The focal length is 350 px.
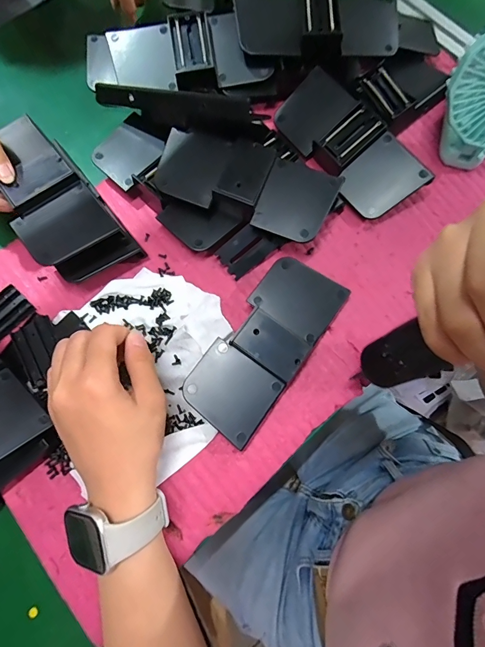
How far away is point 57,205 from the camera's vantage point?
30.3cm

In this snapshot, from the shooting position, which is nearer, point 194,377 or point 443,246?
point 443,246

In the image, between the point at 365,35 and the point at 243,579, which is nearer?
the point at 365,35

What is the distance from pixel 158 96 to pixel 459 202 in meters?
0.315

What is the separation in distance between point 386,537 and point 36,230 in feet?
1.243

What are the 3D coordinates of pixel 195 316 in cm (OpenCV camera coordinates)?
(-4.3, -0.6, 32.6)

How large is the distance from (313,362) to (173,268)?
16.0 cm

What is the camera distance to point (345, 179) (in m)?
0.350

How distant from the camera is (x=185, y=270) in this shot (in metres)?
0.341

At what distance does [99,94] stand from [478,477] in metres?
0.478

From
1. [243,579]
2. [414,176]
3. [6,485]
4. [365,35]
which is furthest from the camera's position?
[243,579]

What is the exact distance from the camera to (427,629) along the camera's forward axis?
20.9 cm

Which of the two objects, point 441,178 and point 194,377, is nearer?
point 194,377

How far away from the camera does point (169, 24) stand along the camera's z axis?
1.141 ft

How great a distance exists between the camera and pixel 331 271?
0.343 meters

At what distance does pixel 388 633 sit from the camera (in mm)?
226

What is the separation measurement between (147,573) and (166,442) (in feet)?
0.292

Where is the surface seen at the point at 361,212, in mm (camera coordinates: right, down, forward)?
(118, -110, 349)

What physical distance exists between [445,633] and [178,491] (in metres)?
0.194

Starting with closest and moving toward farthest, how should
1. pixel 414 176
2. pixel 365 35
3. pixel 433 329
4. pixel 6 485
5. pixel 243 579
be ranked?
pixel 433 329, pixel 6 485, pixel 414 176, pixel 365 35, pixel 243 579

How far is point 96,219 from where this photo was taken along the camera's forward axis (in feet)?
0.981

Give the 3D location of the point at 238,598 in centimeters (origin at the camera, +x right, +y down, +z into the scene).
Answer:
(-0.5, 36.6, 46.8)

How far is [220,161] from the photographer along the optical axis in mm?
323
